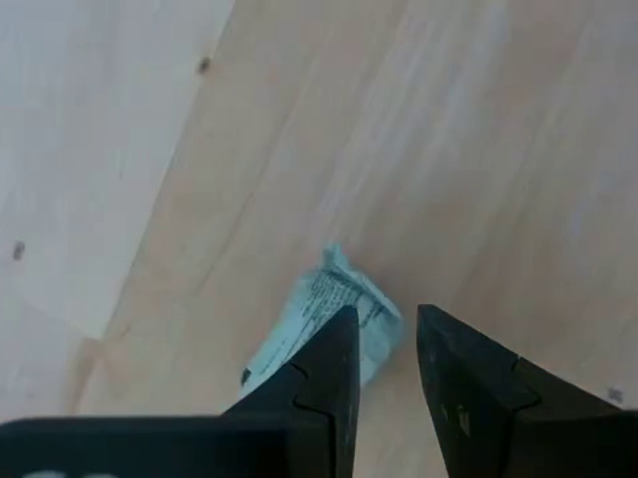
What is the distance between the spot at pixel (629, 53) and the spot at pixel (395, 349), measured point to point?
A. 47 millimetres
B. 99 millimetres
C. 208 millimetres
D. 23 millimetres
B
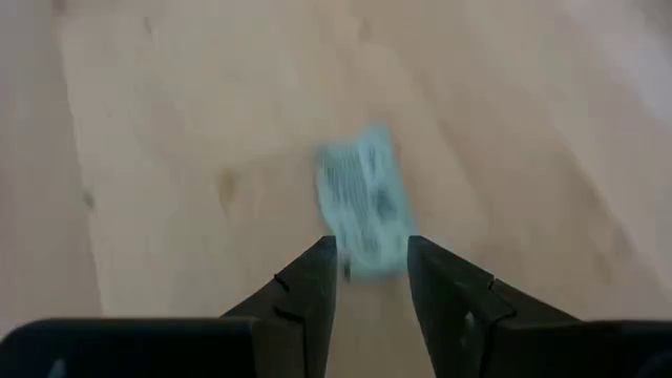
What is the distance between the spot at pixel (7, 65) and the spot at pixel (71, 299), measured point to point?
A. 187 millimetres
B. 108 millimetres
B
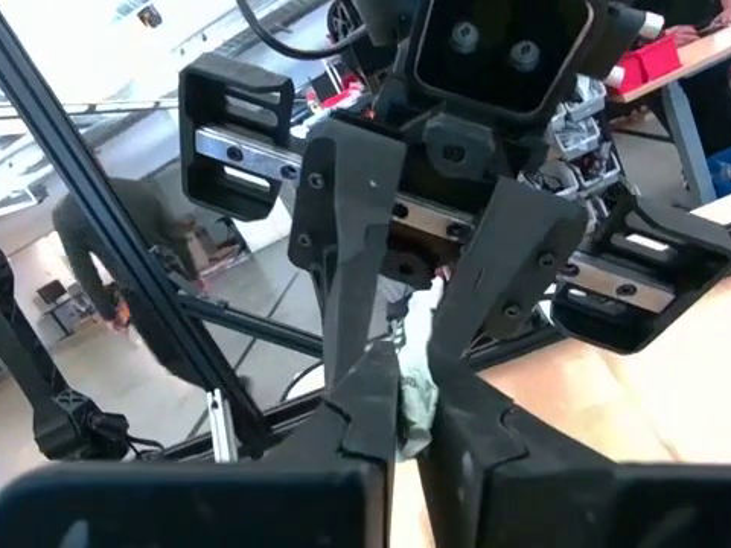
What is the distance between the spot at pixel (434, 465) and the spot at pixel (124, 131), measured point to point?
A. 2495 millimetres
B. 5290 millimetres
B
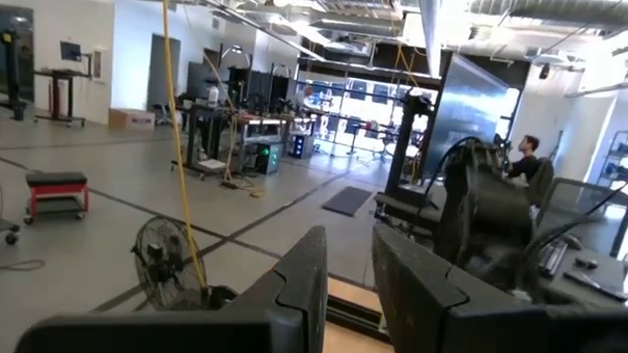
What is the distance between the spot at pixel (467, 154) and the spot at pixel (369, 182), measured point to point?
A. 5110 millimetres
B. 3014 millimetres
A
